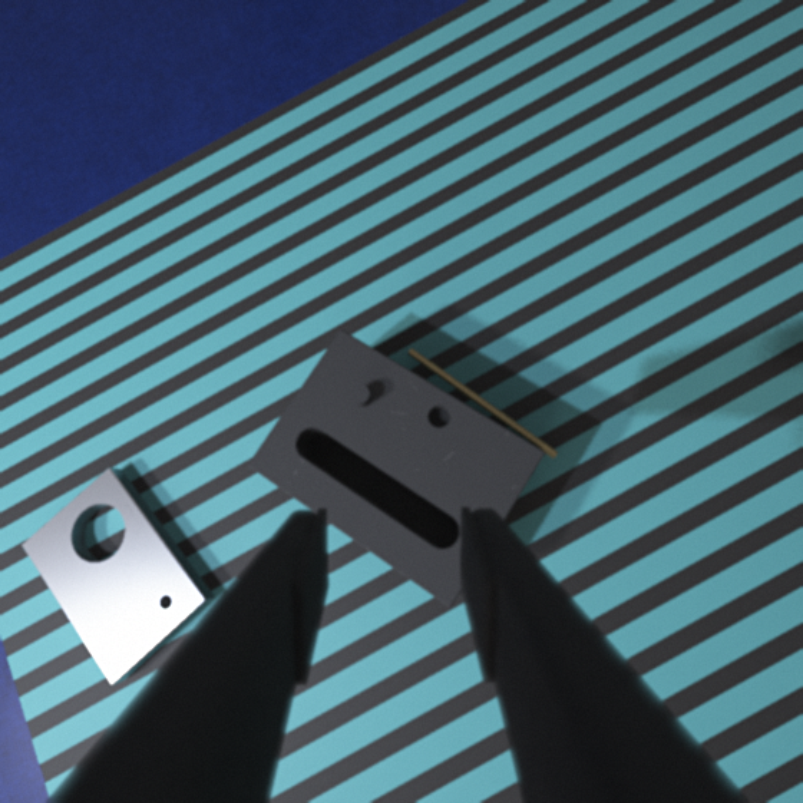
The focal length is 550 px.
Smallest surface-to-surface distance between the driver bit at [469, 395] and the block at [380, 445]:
0.6 cm
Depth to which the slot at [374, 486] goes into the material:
2.2 cm
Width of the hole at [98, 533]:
2.6 cm
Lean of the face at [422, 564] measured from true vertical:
90 deg
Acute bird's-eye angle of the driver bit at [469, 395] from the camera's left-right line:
38 deg
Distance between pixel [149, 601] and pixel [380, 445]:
12.2 cm
